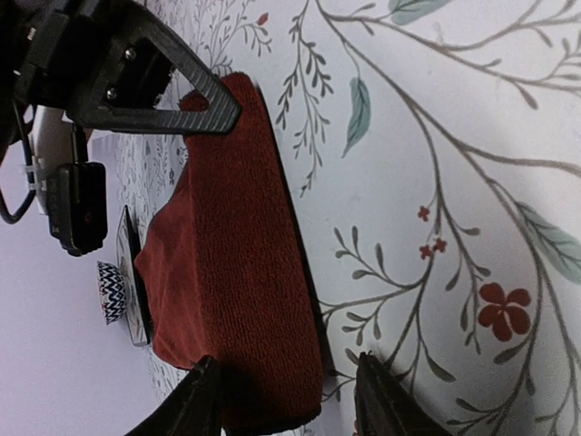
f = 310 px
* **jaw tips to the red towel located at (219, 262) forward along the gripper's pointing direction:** 1.4 inches
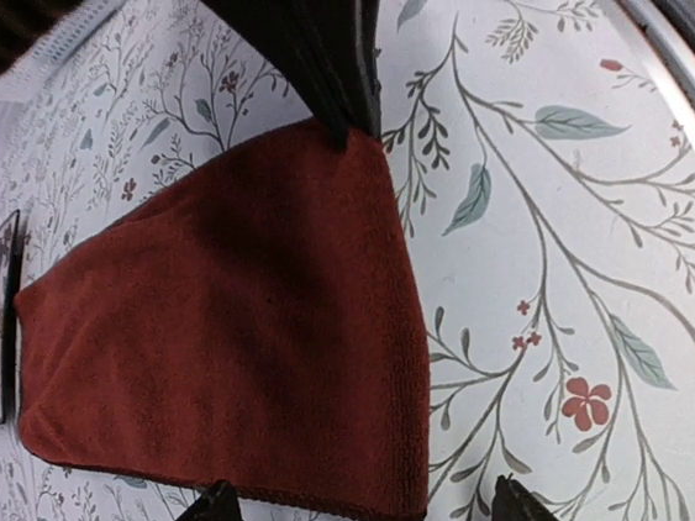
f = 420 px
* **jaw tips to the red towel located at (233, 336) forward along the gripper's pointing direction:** 3.0 inches
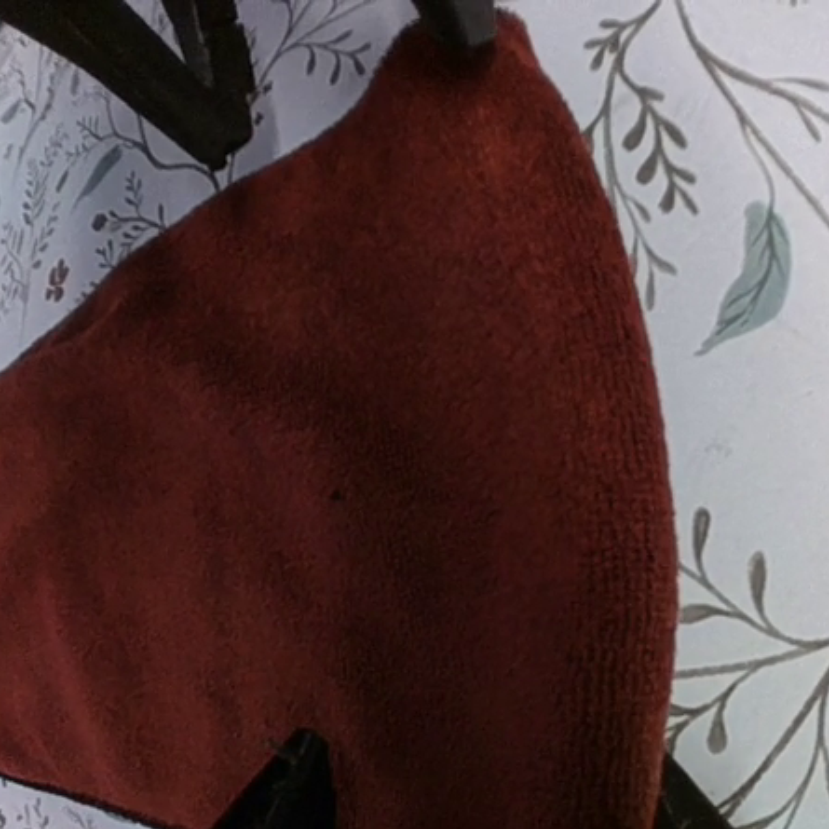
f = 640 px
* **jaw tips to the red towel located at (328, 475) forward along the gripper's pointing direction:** 1.4 inches
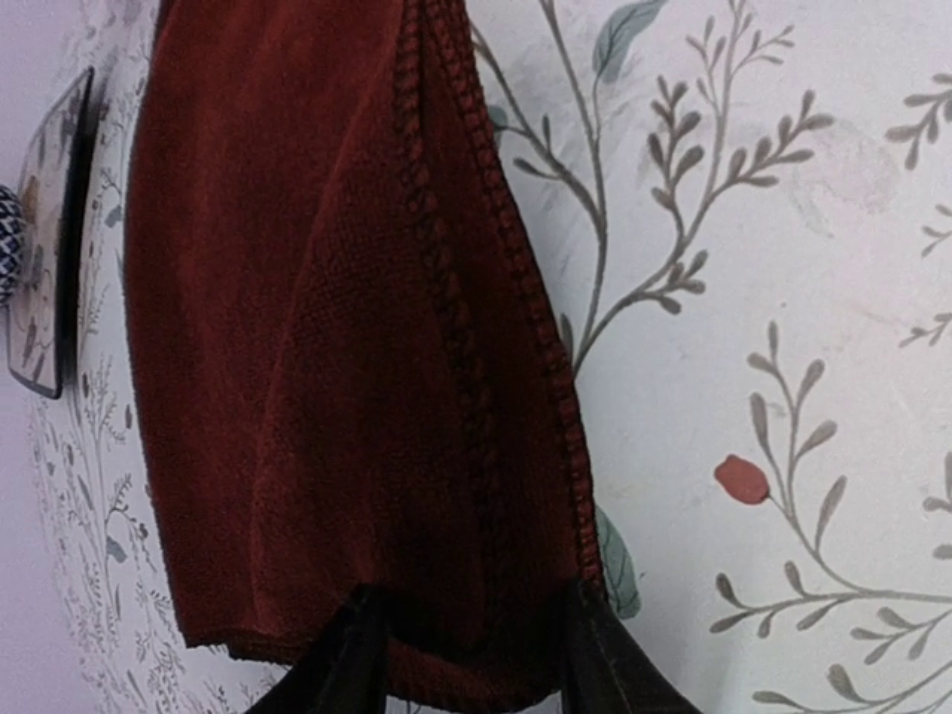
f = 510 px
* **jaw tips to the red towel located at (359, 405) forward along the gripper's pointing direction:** 0.8 inches
